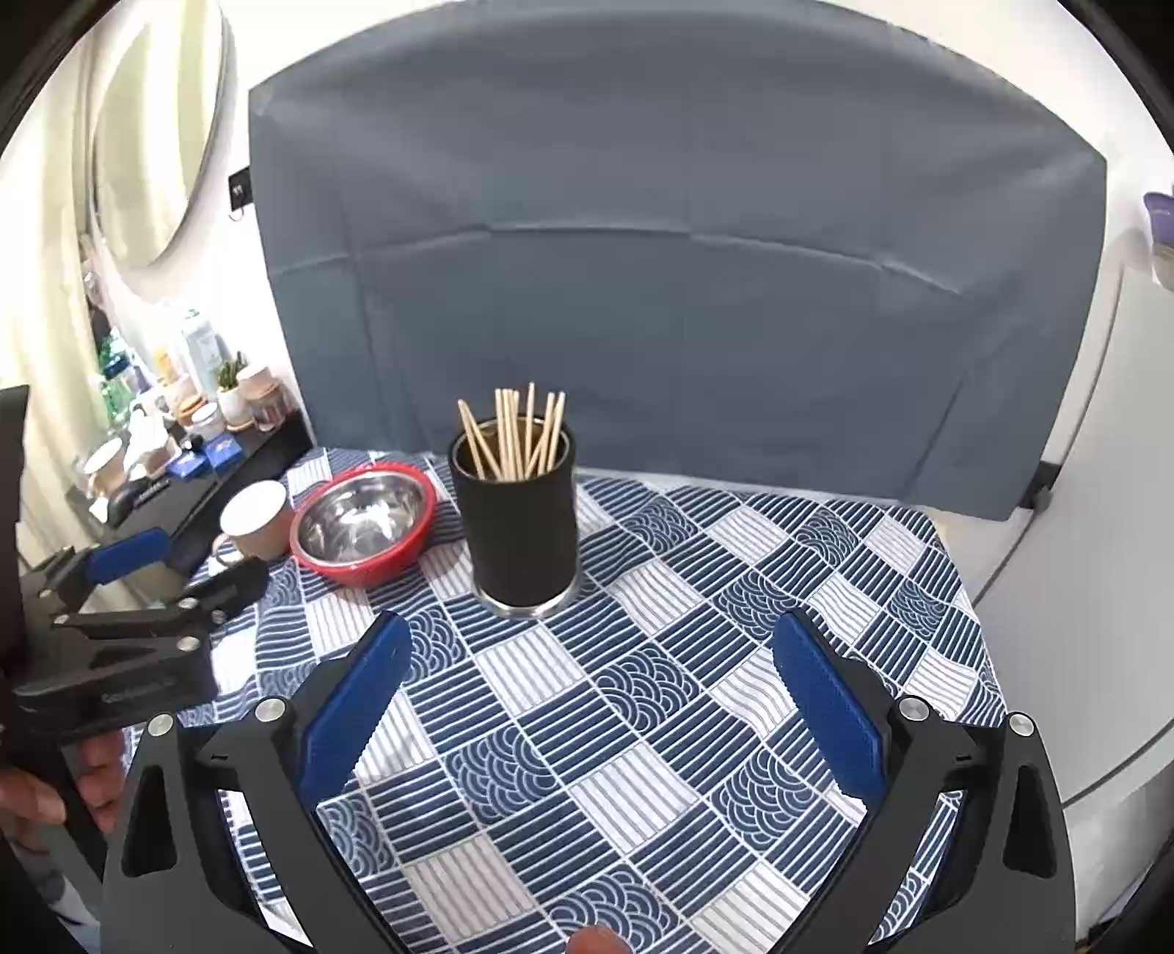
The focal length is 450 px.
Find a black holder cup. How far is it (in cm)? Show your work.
Position in the image: (519, 528)
Opposite edges: (464, 526), (576, 521)
Apparent size = √((576 - 464)² + (526 - 521)²) = 112 px
Actual size ≈ 9.8 cm
Distance from the camera = focal length · actual size / apparent size = 450 · 9.8 / 112 = 39.4 cm
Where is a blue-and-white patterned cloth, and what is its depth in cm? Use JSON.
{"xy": [617, 759], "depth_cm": 31.5}
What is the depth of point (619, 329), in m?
0.476
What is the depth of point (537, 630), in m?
0.418
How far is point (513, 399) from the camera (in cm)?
39.9
